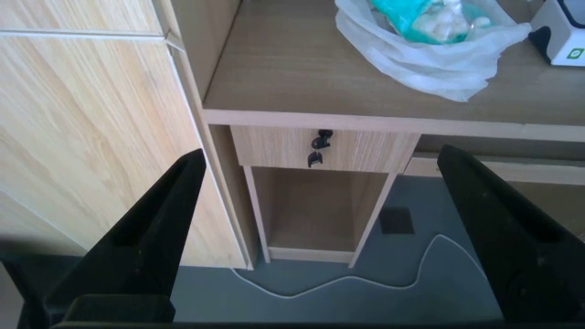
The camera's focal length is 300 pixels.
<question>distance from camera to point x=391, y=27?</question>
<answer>Approximately 0.521 metres.</answer>
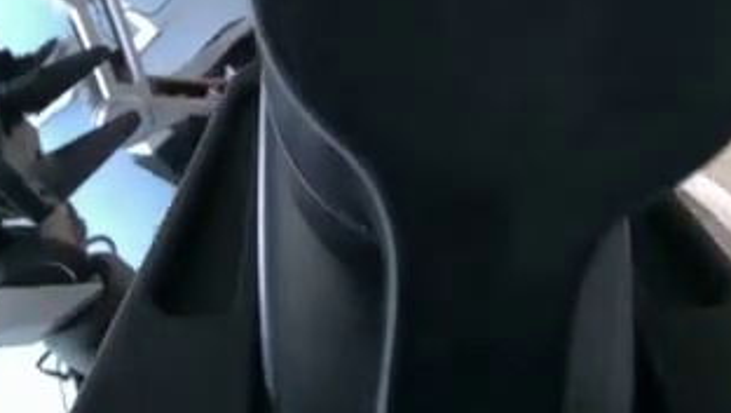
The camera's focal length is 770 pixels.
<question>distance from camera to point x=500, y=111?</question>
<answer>Approximately 0.053 metres.</answer>
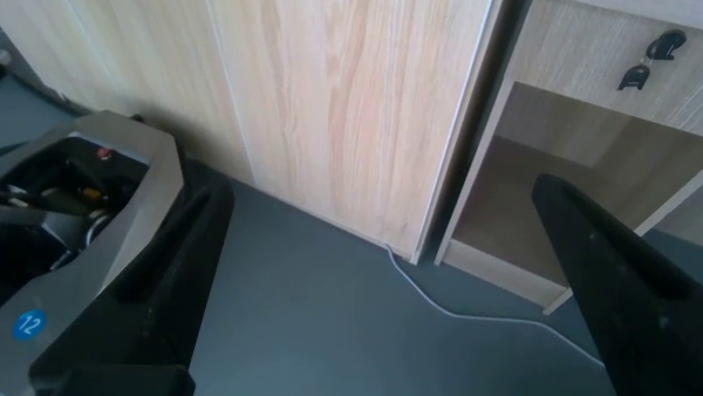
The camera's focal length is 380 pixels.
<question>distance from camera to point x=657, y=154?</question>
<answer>Approximately 0.655 metres.</answer>
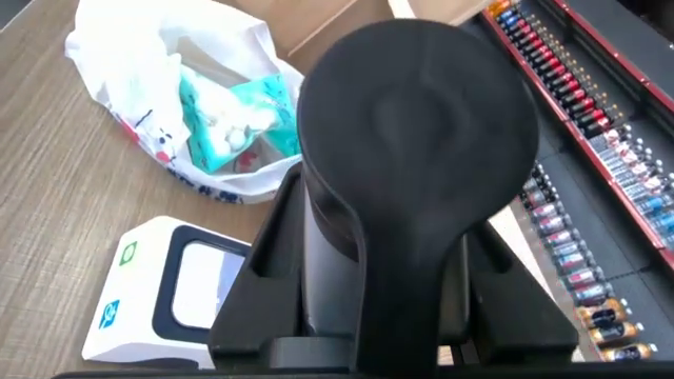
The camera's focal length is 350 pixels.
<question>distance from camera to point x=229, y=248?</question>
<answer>Approximately 0.288 metres.</answer>
